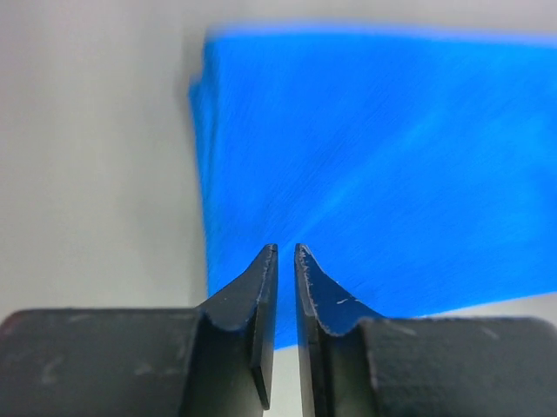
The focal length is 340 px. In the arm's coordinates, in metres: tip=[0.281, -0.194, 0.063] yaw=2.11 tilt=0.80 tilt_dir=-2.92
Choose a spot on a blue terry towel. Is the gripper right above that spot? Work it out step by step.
Blue terry towel: pixel (393, 151)
Spot straight below the gripper: (263, 234)
Gap right in the image: about 0.081 m
Gap up in the image: about 0.046 m
Image right, in the arm's axes = (cos(yaw), sin(yaw)) = (cos(2.11), sin(2.11)) = (-0.513, 0.858)
Image up, in the arm's axes = (-sin(yaw), cos(yaw)) = (-0.858, -0.513)
Move = gap right * image right + gap up * image up = 0.081 * (-0.513, 0.858) + 0.046 * (-0.858, -0.513) = (-0.081, 0.046) m
Goal = tip + move = (0.281, -0.194) + (-0.081, 0.046) = (0.200, -0.148) m
Distance to move = sqrt((-0.081)^2 + 0.046^2) = 0.093 m
Lined up (within 0.02 m)? 0.093 >= 0.02, so no
